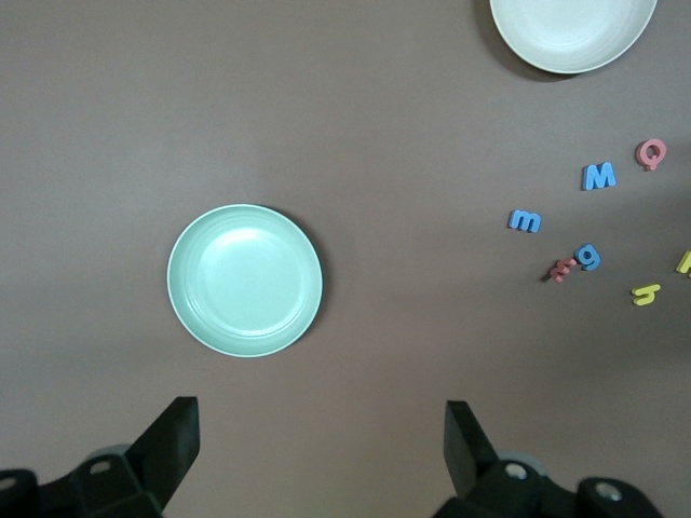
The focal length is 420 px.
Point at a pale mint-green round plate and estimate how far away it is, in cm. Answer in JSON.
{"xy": [243, 264], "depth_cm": 55.3}
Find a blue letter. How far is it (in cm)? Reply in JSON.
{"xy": [598, 177], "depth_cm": 53.6}
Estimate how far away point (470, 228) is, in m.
0.55
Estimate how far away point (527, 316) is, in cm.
56.9
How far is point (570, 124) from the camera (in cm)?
53.2
